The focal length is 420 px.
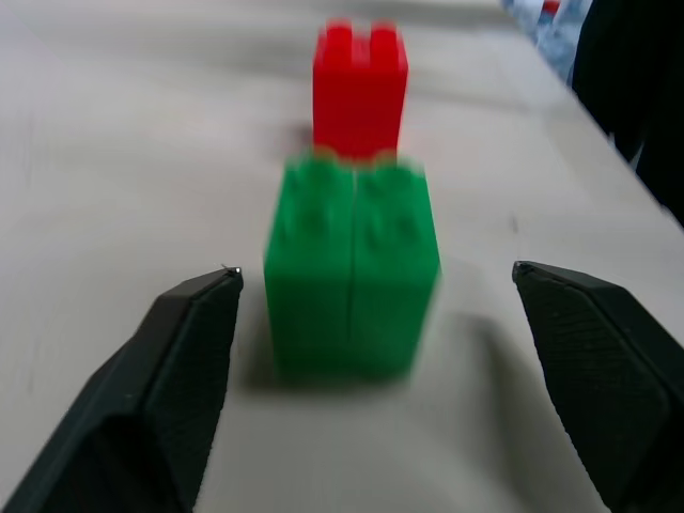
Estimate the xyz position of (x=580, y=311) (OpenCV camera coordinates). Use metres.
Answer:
(0.042, 0.010, 0.073)

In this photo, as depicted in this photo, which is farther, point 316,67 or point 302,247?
point 316,67

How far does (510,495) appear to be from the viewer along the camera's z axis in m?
0.080

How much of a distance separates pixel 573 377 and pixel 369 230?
0.150 ft

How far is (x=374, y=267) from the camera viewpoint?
7.6cm

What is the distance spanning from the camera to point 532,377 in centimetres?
9.9

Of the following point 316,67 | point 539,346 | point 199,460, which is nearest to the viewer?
point 199,460

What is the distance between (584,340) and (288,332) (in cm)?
5.4

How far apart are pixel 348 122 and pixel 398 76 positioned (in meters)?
0.022

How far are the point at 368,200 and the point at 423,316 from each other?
0.026 metres

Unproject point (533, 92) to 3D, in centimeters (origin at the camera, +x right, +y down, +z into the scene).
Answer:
(9.9, -8.6, 21.9)

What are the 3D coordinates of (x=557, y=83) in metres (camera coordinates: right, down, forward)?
(0.117, -0.095, 0.230)

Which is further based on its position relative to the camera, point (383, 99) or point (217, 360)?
point (383, 99)

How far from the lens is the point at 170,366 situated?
2.43 inches

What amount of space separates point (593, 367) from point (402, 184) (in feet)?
0.164

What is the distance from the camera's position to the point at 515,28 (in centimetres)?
29.2

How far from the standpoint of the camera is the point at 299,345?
0.087m

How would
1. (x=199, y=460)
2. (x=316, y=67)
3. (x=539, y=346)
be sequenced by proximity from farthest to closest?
1. (x=316, y=67)
2. (x=539, y=346)
3. (x=199, y=460)

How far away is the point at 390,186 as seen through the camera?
91 mm

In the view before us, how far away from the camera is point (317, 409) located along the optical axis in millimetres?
92

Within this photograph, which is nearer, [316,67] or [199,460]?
[199,460]

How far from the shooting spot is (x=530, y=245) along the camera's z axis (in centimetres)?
13.1
